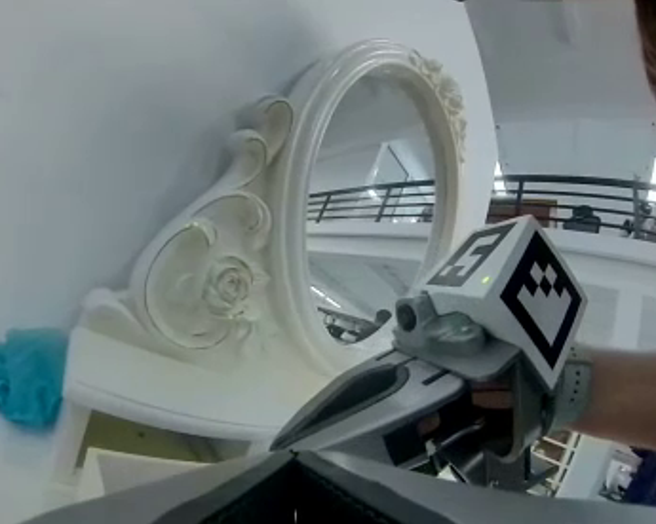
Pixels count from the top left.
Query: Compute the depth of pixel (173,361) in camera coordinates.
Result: 25.5 centimetres
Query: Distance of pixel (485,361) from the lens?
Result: 12.2 centimetres
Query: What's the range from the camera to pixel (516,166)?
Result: 385.8 centimetres
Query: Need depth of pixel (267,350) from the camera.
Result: 35.5 centimetres
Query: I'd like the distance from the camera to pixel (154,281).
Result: 24.5 centimetres
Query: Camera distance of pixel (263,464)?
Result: 8.3 centimetres
